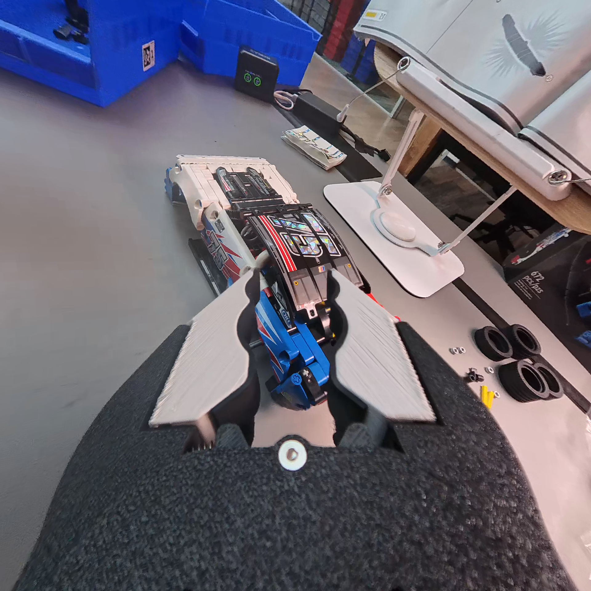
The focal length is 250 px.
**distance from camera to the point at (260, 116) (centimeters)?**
45.4 cm

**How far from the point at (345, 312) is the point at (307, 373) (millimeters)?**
75 mm

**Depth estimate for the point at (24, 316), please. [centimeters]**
16.4 cm

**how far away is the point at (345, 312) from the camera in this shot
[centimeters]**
9.9 cm

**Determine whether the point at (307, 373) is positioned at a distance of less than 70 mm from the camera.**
no

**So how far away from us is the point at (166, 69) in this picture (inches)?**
16.7 in

